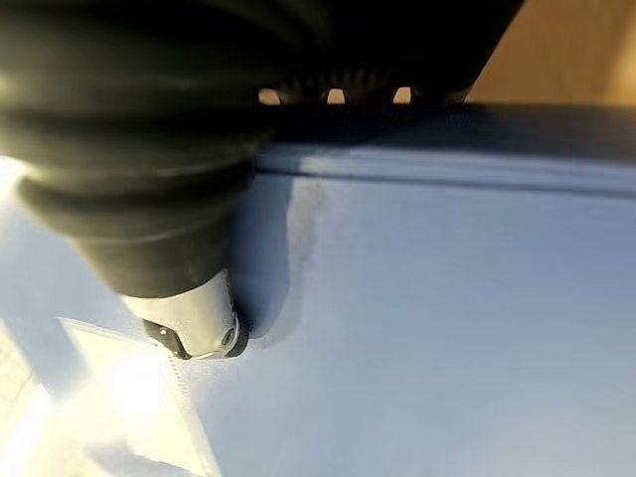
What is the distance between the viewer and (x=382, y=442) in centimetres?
13.5

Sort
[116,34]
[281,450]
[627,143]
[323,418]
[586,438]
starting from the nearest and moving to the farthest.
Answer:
[116,34]
[627,143]
[586,438]
[323,418]
[281,450]

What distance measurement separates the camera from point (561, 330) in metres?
0.082

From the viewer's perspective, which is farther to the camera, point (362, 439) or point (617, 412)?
point (362, 439)

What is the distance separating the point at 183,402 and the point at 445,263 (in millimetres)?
156

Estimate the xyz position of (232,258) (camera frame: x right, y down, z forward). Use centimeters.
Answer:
(-2.2, 0.2, 10.0)

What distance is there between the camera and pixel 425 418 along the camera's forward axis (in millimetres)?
118

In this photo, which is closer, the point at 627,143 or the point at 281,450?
the point at 627,143

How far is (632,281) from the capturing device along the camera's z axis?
0.236 feet

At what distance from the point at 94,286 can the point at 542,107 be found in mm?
176

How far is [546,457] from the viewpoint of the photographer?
0.113 m

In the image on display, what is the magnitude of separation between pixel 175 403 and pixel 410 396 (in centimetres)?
12.9

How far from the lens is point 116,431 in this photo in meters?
0.221

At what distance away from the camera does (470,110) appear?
0.294 ft

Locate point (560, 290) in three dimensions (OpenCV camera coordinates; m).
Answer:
(0.065, 0.009, 0.078)

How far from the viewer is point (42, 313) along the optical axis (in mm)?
157

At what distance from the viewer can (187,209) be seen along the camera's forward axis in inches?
2.50

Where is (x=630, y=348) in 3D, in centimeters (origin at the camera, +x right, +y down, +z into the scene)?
(8.2, 2.4, 7.7)

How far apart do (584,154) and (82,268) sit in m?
0.170

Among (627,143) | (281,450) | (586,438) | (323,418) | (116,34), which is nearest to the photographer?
(116,34)

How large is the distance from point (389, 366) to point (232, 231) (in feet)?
0.228

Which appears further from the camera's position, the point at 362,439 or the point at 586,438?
the point at 362,439
